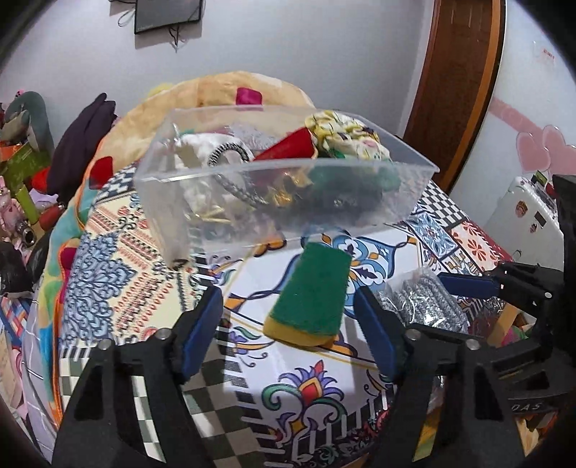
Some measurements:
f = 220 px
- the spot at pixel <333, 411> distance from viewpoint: 93 millimetres
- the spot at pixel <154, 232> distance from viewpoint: 125 millimetres
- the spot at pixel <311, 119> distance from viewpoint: 196 millimetres
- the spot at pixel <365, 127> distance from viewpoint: 195 millimetres
